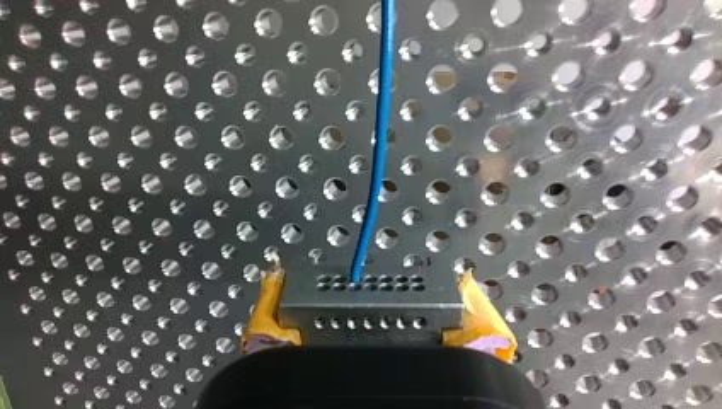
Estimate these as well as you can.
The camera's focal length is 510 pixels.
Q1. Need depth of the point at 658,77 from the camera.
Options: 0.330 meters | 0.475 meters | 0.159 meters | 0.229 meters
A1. 0.159 meters

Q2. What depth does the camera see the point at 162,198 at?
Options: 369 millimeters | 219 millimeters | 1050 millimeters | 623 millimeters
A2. 219 millimeters

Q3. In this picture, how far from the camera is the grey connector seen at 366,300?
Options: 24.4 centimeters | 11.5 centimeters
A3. 11.5 centimeters

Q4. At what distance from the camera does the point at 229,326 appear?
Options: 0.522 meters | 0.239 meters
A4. 0.239 meters

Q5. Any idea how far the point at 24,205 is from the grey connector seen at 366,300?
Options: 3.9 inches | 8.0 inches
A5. 8.0 inches

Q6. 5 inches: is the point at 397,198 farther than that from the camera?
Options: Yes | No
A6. Yes

